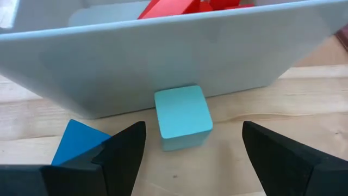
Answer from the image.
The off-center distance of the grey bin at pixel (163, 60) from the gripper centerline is 1.6 centimetres left.
